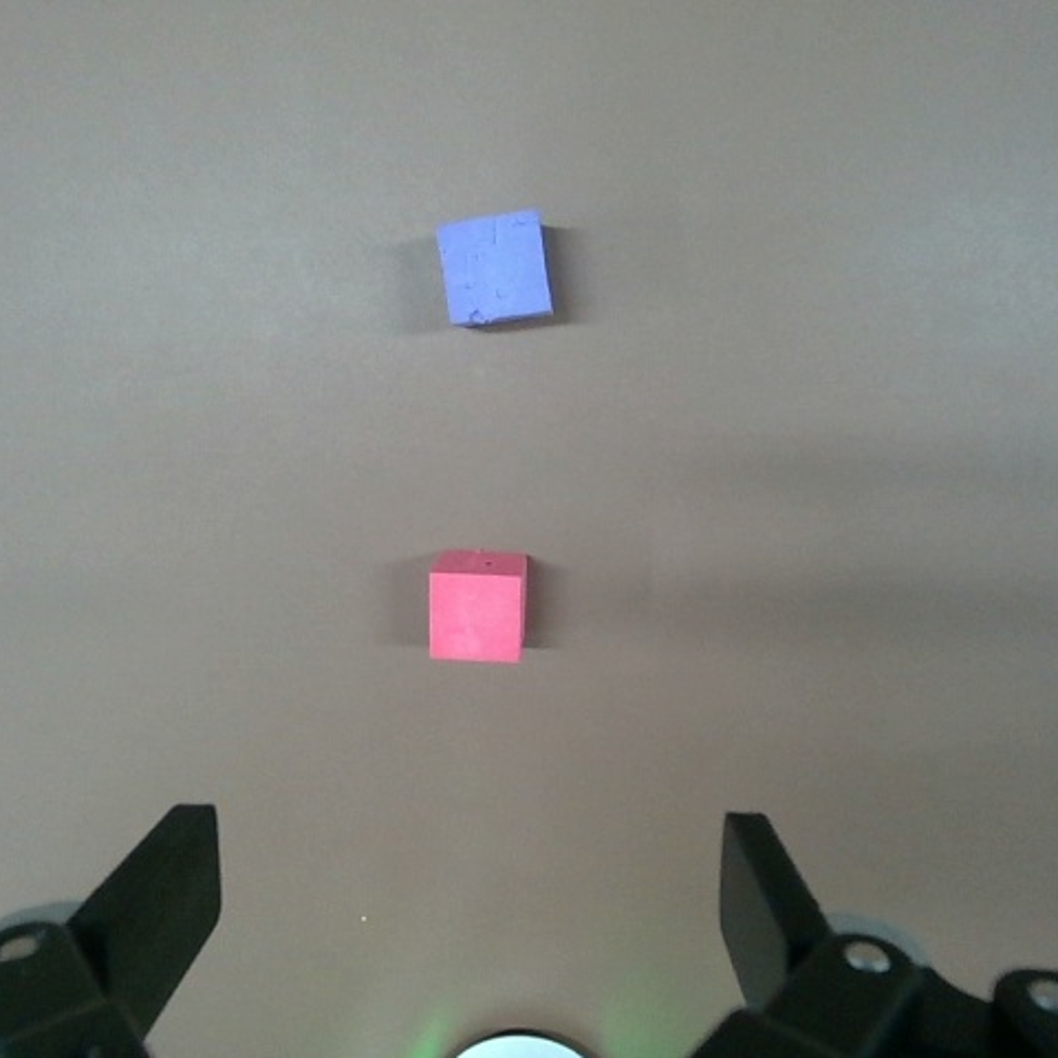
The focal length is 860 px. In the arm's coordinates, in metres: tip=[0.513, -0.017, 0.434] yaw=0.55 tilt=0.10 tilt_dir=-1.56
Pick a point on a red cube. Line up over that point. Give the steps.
Red cube: at (474, 607)
Spot straight below the gripper: (544, 516)
Offset right in the image ≈ -0.043 m
Offset up in the image ≈ -0.051 m
Image right, in the arm's axes = (cos(yaw), sin(yaw)) = (cos(0.55), sin(0.55)) = (0.853, 0.523)
Image up, in the arm's axes = (-sin(yaw), cos(yaw)) = (-0.523, 0.853)
Move = offset right × image right + offset up × image up = -0.043 × (0.853, 0.523) + (-0.051) × (-0.523, 0.853) = (-0.010, -0.066) m
Goal = tip + move = (0.513, -0.017) + (-0.010, -0.066) = (0.503, -0.083) m
Distance to move = √((-0.010)² + (-0.066)²) = 0.067 m
Already lined up (within 0.02 m)? 0.067 ≥ 0.02, so no
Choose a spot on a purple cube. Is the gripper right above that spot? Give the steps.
Purple cube: at (492, 270)
Spot straight below the gripper: (544, 516)
Offset right in the image ≈ -0.025 m
Offset up in the image ≈ 0.160 m
Image right, in the arm's axes = (cos(yaw), sin(yaw)) = (cos(0.55), sin(0.55)) = (0.853, 0.523)
Image up, in the arm's axes = (-sin(yaw), cos(yaw)) = (-0.523, 0.853)
Move = offset right × image right + offset up × image up = -0.025 × (0.853, 0.523) + 0.160 × (-0.523, 0.853) = (-0.105, 0.123) m
Goal = tip + move = (0.513, -0.017) + (-0.105, 0.123) = (0.408, 0.106) m
Distance to move = √((-0.105)² + 0.123²) = 0.162 m
Lined up (within 0.02 m)? 0.162 ≥ 0.02, so no
